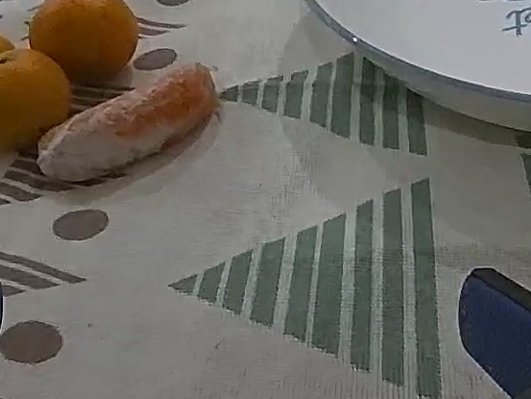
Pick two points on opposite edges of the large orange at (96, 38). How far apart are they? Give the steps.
True size ≈ 4.1 cm
Edges: (46, 0), (128, 63)
Apparent size = √((128 - 46)² + (63 - 0)²) = 103 px
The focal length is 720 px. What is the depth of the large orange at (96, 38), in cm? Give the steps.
Depth = focal length × true size / apparent size = 720 × 4.1 / 103 = 28.7 cm
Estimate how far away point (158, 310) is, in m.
0.19
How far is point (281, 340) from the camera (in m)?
0.17
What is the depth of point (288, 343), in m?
0.17
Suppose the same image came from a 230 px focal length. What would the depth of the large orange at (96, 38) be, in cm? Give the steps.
Depth = focal length × true size / apparent size = 230 × 4.1 / 103 = 9.2 cm
